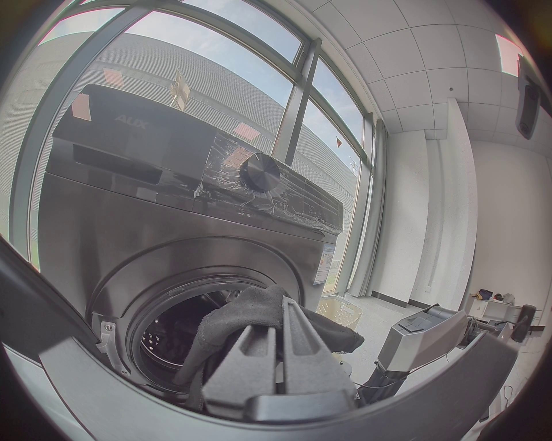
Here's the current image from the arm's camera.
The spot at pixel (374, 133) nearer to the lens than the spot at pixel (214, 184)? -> No
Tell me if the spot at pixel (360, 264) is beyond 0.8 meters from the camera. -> Yes
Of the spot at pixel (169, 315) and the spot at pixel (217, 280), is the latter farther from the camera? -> No
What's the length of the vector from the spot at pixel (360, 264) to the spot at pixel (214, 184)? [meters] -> 2.277 meters
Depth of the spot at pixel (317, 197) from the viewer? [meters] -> 0.330 meters
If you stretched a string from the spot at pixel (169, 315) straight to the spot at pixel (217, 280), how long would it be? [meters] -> 0.436 meters
